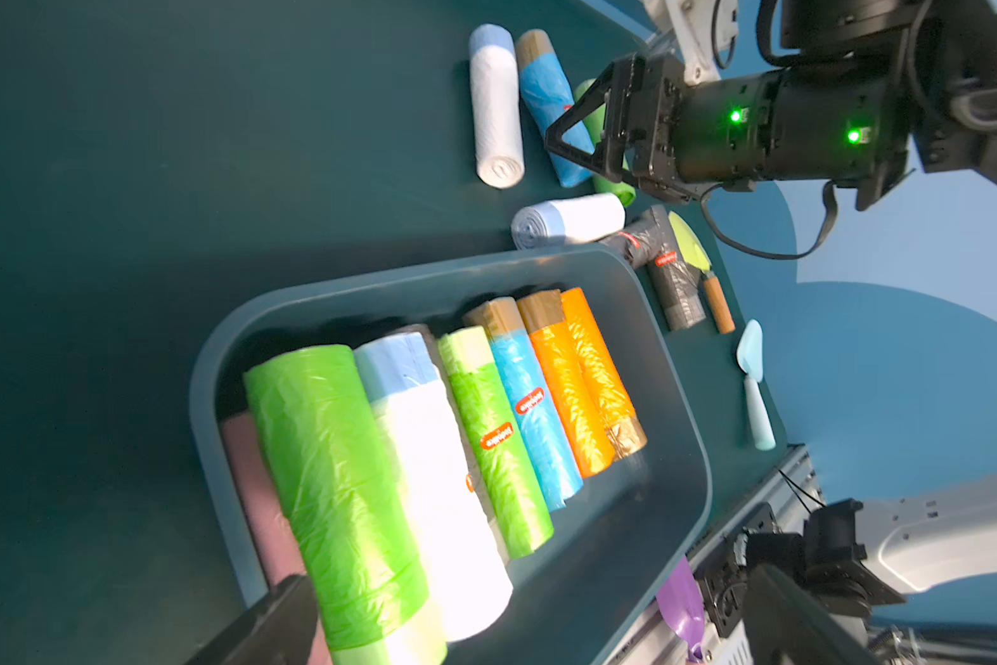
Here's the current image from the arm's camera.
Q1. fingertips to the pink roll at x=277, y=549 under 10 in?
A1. yes

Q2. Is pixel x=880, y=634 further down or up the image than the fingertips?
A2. down

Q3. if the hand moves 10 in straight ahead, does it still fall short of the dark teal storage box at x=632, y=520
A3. no

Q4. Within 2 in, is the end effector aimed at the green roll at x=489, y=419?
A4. no

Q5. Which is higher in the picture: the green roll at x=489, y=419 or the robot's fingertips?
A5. the green roll at x=489, y=419

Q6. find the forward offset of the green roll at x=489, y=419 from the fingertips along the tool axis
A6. around 6.5 in

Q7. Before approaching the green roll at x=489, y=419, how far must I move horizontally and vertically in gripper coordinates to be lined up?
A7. 0.9 in to the left, 3.3 in down

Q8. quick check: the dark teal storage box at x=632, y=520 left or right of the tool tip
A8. right

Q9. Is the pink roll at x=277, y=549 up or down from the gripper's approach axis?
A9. down

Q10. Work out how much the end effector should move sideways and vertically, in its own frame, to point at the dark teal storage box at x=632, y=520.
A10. 3.8 in to the right, 8.8 in down

